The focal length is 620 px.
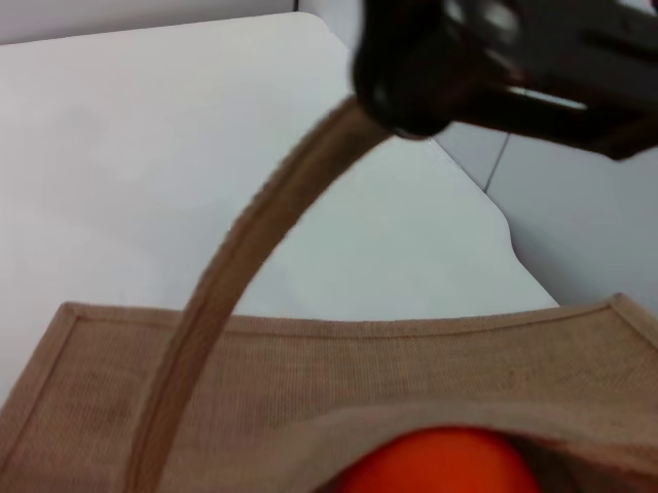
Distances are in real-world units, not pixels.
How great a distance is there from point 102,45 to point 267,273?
0.357 metres

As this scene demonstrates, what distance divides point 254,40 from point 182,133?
19.5cm

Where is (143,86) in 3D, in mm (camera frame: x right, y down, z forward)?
(-188, -158, 613)

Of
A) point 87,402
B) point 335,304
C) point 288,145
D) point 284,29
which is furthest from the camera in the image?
point 284,29

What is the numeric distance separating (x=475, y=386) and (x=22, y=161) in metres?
0.399

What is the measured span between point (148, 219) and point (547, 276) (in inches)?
13.07

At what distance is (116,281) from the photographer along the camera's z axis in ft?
1.442

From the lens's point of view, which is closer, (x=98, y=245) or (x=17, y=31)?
(x=98, y=245)

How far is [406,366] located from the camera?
0.413 metres

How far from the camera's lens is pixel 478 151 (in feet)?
1.870

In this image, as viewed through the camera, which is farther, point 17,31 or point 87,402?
point 17,31

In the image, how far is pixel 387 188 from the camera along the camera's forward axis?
55.2cm

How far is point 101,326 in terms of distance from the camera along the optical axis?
408 mm

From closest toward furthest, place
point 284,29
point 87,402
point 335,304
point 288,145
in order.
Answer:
point 87,402 → point 335,304 → point 288,145 → point 284,29

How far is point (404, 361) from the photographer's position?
41.6 centimetres

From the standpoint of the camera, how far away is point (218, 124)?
58.5 cm

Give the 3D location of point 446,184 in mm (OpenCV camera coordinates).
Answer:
(101, -58, 567)

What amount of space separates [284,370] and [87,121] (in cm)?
31.5

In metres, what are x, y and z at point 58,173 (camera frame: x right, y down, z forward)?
(-0.226, -0.061, 0.510)

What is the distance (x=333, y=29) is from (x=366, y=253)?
0.368 meters

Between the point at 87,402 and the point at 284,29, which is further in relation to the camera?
the point at 284,29

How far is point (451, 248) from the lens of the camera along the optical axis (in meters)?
0.509

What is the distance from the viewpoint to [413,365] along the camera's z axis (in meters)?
0.415
